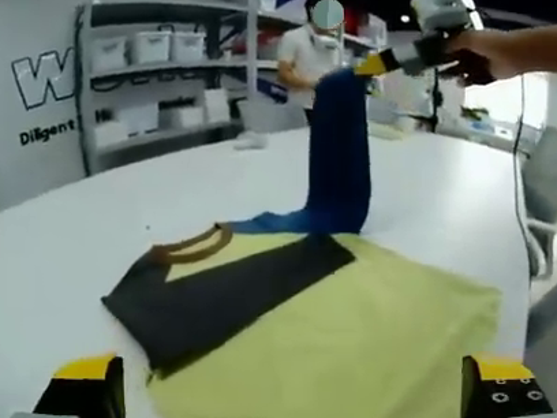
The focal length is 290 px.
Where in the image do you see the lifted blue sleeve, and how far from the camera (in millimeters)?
(339, 156), 434 millimeters

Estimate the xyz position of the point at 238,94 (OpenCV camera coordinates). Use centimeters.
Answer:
(-44.9, -124.9, 299.2)

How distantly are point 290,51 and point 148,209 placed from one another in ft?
4.85

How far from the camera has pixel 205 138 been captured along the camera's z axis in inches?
116.98

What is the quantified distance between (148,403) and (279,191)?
0.52 m

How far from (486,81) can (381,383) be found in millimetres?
393

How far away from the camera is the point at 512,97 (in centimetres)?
366.4

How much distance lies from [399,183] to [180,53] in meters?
2.05

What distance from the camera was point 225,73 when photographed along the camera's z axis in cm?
295.3

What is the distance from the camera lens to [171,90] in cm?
259.6

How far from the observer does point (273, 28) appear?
292.1cm

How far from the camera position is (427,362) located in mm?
221

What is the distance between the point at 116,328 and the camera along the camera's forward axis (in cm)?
26.9

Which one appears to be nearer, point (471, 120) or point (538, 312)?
point (538, 312)

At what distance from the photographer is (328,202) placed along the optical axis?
1.559ft

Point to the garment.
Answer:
[318, 368]

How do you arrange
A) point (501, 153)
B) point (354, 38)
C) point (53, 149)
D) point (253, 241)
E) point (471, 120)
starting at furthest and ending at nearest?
point (354, 38)
point (471, 120)
point (53, 149)
point (501, 153)
point (253, 241)

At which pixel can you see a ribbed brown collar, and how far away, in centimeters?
[191, 246], 43.0 centimeters

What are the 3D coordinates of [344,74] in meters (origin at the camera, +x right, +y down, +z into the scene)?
(0.093, -0.197, 0.382)

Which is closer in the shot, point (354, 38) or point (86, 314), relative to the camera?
point (86, 314)
